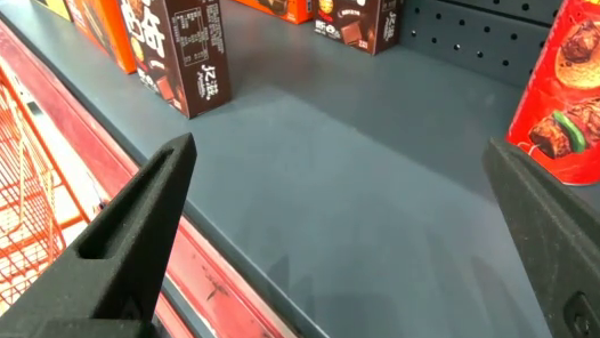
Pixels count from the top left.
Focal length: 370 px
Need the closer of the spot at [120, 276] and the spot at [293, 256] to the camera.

the spot at [120, 276]

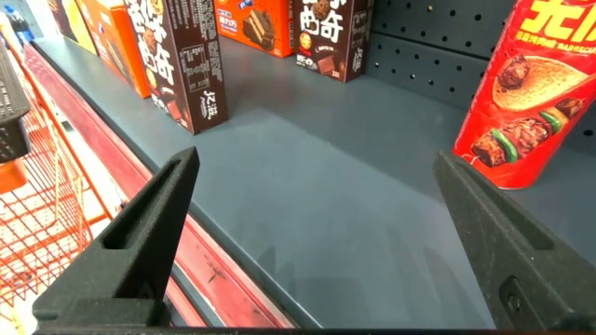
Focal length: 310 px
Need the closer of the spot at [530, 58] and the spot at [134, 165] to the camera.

the spot at [530, 58]

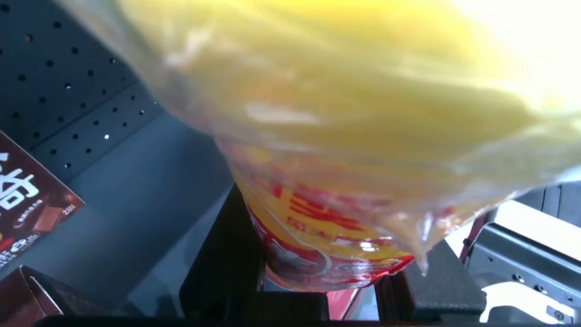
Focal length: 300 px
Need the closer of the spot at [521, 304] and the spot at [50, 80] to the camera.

the spot at [50, 80]

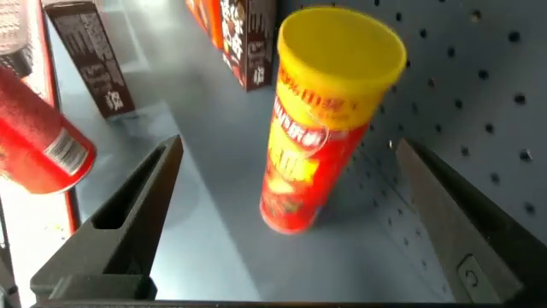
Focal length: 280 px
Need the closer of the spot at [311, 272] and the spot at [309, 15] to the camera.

the spot at [309, 15]

